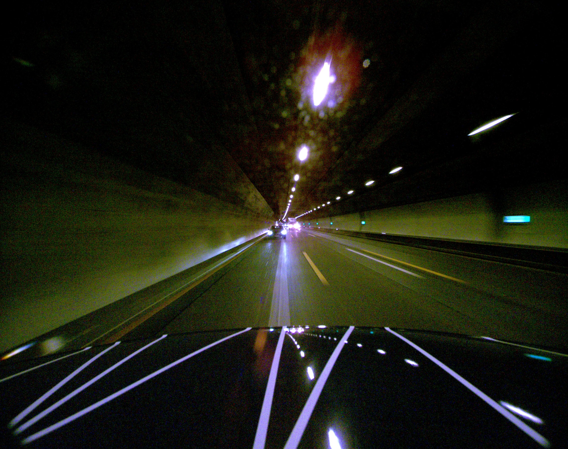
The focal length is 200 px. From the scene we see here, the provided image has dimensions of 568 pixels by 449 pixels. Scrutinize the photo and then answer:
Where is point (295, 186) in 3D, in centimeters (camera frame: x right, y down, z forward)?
(102, -384, 1895)

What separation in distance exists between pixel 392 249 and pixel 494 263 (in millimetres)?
4760

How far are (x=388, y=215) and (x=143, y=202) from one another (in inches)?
932

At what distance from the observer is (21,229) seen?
9.40 feet

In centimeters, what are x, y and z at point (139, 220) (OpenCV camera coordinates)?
(-379, -17, 520)

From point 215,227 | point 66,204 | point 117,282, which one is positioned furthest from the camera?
point 215,227

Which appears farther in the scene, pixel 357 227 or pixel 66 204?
pixel 357 227

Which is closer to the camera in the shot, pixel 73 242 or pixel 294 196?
pixel 73 242

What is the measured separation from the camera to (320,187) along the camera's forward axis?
20162mm

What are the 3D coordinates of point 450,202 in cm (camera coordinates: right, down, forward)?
(1180, -171, 1420)

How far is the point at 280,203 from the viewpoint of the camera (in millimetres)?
34028

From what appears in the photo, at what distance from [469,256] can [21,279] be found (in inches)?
471

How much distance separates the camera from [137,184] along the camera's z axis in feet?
16.4

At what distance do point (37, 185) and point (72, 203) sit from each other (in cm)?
55

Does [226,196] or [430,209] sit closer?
[226,196]

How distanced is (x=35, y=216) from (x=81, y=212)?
0.69 metres

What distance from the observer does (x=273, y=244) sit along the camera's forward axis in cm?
1667

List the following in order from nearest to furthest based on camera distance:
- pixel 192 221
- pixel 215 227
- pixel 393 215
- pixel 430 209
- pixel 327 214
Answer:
pixel 192 221, pixel 215 227, pixel 430 209, pixel 393 215, pixel 327 214

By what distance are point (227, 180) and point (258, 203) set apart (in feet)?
43.0

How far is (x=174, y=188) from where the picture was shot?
659 centimetres

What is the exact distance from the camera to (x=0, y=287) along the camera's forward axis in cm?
258

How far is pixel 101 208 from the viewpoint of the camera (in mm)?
4094

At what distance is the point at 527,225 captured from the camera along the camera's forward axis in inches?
389
